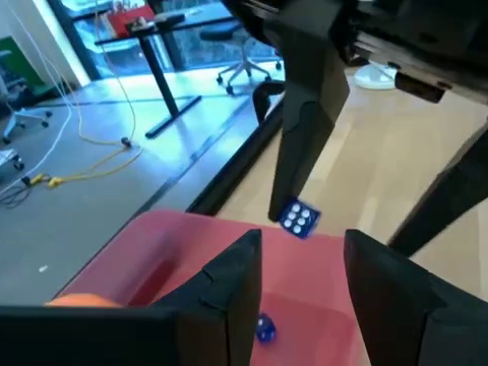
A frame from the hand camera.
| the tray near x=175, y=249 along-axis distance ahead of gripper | 14.1 centimeters |
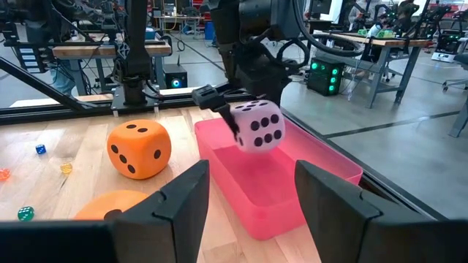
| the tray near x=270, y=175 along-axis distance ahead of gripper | 27.9 centimeters |
